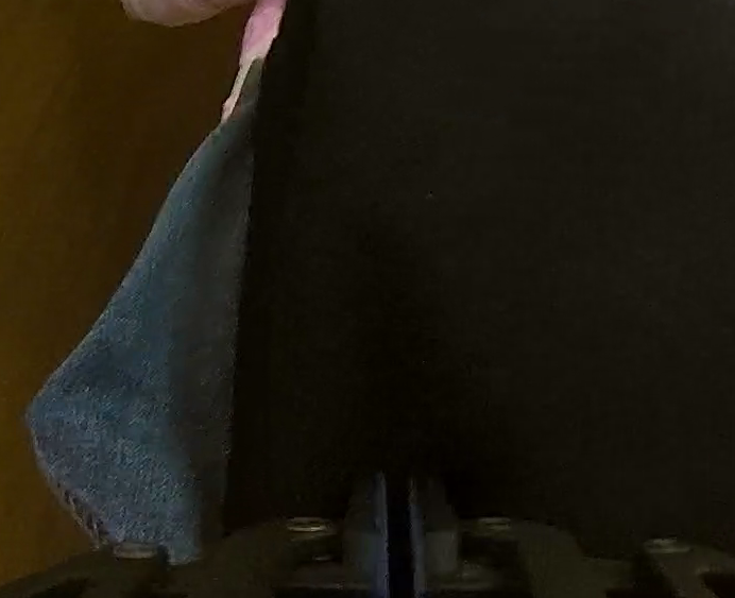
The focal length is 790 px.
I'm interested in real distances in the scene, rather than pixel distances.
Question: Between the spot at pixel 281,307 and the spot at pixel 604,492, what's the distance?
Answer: 7.4 centimetres

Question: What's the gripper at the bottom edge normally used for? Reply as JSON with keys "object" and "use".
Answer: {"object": "gripper", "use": "grasping and holding objects"}

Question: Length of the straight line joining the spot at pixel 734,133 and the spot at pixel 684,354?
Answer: 8.8 centimetres

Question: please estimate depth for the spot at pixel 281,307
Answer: 15.8 centimetres

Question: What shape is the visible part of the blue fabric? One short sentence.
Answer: It's roughly triangular, tapering to a narrow point at the top.

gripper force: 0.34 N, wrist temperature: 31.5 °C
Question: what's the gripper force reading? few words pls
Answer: 0.34 N

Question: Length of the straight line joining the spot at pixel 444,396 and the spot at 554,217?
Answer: 5.5 centimetres

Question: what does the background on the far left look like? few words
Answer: plain, dark brown background

